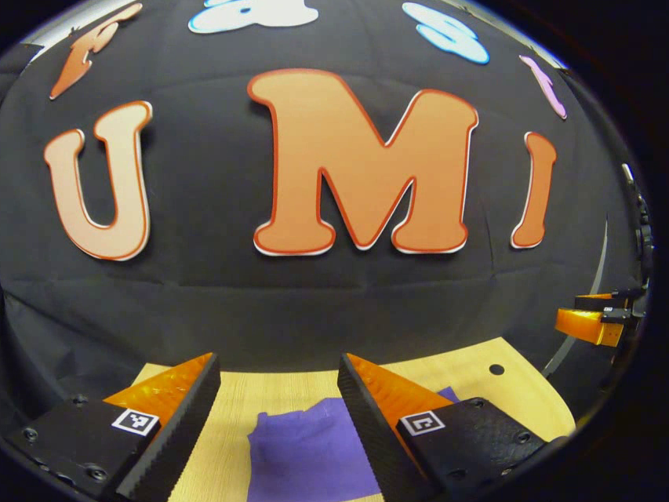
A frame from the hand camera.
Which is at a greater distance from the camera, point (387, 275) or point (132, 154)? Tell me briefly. Point (387, 275) sits farther back.
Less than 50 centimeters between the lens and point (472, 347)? no
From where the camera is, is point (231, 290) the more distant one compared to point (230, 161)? yes
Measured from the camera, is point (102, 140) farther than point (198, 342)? no
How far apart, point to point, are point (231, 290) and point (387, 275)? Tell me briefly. I get 28.4 centimeters.
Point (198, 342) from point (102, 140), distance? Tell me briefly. It's about 52.0 centimeters.
